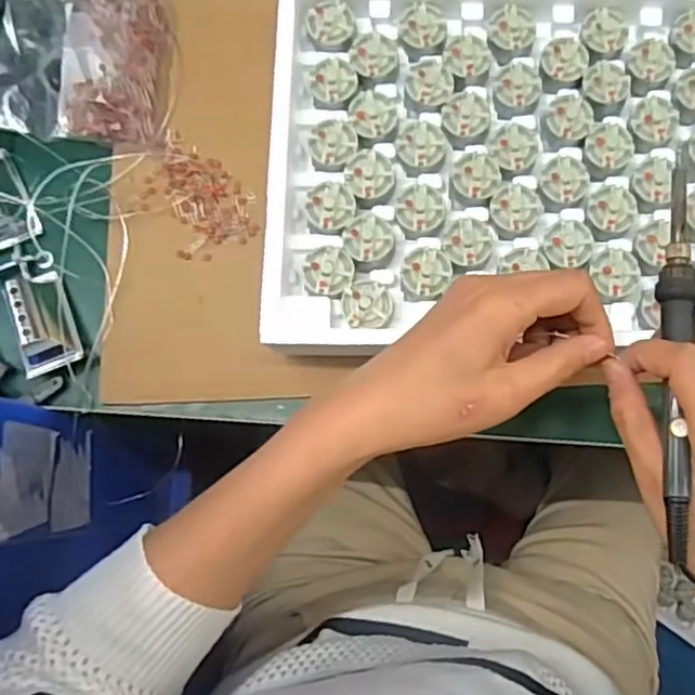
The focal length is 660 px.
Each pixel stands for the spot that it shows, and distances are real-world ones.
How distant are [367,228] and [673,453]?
0.731 ft

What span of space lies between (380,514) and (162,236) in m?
0.32

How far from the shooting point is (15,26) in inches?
19.22

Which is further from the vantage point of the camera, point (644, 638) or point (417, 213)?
point (644, 638)

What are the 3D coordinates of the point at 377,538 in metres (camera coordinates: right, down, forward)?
(0.034, 0.179, 0.624)

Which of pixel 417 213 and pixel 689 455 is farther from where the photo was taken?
pixel 417 213

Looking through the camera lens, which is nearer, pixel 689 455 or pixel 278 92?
pixel 689 455

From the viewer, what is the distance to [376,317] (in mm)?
406

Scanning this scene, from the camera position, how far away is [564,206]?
1.338 ft

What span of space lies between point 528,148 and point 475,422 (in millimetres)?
207

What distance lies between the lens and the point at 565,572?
0.59m

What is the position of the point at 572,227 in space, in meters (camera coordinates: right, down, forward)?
(0.142, -0.075, 0.394)

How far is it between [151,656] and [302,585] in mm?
257

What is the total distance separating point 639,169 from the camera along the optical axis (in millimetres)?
404

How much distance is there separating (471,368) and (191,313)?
232 mm

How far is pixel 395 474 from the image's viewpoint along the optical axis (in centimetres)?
68.9

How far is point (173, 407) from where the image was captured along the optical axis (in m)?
0.45

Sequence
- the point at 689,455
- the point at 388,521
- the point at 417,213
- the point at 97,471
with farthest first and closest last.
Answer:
1. the point at 388,521
2. the point at 97,471
3. the point at 417,213
4. the point at 689,455

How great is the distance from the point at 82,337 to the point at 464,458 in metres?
0.66

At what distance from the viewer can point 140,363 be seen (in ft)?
1.52

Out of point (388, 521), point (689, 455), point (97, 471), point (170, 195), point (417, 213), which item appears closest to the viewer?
point (689, 455)

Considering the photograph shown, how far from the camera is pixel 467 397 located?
29.5 centimetres

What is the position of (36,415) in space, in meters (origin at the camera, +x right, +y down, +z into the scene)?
(-0.190, 0.044, 0.472)
